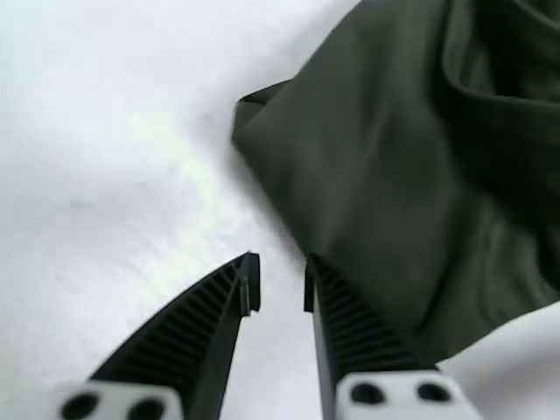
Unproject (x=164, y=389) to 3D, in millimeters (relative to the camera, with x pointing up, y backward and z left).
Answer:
(-33, -72, 19)

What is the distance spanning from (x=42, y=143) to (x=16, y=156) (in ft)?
0.052

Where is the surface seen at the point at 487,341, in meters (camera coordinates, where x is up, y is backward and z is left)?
(-0.076, -0.223, -0.121)

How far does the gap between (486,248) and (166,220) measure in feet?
0.523

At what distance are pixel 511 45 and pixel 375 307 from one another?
5.26 inches

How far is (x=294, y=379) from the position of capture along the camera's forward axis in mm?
237

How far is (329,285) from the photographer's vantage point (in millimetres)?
113

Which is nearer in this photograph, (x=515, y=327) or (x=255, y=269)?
(x=255, y=269)

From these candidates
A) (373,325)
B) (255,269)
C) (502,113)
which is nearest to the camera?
(373,325)

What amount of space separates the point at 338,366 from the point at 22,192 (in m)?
0.189

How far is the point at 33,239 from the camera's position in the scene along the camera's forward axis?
0.695ft

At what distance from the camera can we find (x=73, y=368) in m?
0.240

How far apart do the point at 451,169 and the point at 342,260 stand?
66 mm

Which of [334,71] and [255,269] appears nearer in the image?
[255,269]

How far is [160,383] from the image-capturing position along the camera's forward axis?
79 mm

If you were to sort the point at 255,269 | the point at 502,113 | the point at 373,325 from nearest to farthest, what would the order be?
1. the point at 373,325
2. the point at 255,269
3. the point at 502,113

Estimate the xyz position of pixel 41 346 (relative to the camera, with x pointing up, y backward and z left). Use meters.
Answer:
(-0.084, -0.236, 0.136)

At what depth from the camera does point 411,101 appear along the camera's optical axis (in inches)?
6.81

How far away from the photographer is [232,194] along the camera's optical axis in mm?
200

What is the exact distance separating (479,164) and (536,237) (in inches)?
2.02

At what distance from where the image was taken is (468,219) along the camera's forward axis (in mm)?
190

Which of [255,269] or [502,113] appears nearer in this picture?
[255,269]

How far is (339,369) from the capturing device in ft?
0.268
